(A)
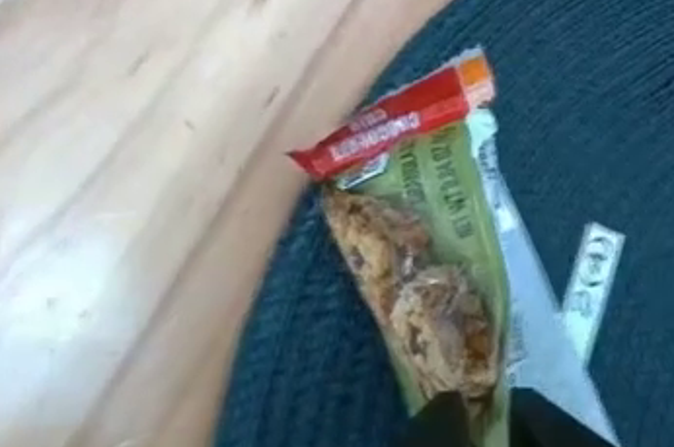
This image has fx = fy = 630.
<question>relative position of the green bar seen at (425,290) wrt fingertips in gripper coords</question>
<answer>11 mm left, then 19 mm up, then 15 mm forward.</answer>
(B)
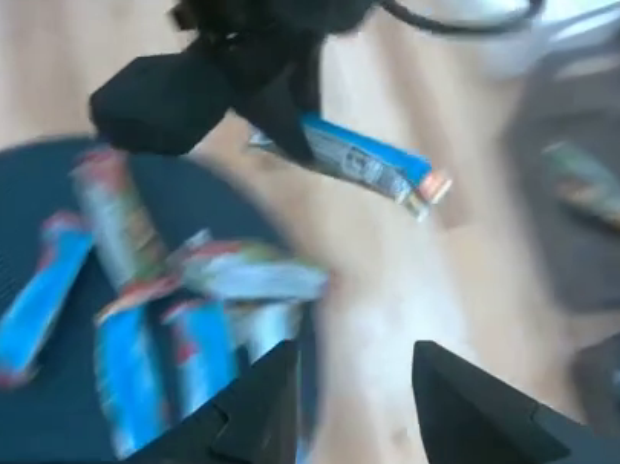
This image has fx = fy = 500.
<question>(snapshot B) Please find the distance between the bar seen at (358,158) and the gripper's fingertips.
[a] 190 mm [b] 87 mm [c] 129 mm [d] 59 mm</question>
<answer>[a] 190 mm</answer>
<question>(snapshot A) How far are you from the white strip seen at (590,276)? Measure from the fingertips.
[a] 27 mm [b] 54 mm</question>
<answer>[b] 54 mm</answer>
